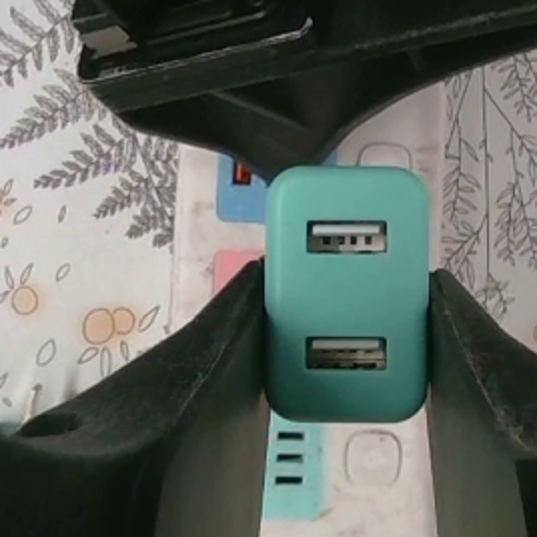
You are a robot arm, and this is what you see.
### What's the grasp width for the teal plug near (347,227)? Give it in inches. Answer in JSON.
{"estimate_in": 1.0}

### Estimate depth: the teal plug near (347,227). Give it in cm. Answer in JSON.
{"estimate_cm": 12.1}

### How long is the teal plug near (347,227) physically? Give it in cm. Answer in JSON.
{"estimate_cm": 3.9}

